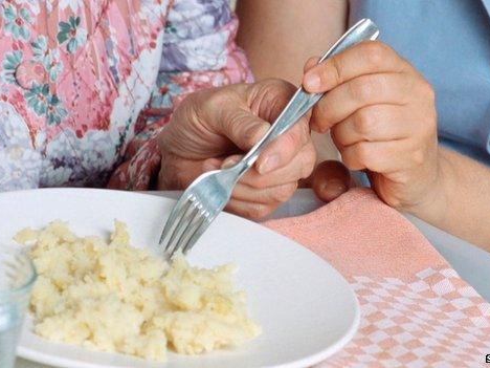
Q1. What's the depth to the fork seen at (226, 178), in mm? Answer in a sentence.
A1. Looking through the camera, the fork seen at (226, 178) is about 968 mm away.

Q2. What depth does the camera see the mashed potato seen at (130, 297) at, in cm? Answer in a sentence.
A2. From the viewpoint of this photo, the mashed potato seen at (130, 297) is 80.2 cm away.

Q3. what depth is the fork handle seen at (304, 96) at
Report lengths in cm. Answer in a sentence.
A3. The fork handle seen at (304, 96) is at a depth of 99.7 cm.

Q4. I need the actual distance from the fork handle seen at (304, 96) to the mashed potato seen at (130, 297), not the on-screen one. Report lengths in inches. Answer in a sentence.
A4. Going straight from the fork handle seen at (304, 96) to the mashed potato seen at (130, 297) covers 9.5 in.

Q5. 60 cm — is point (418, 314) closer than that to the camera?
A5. No.

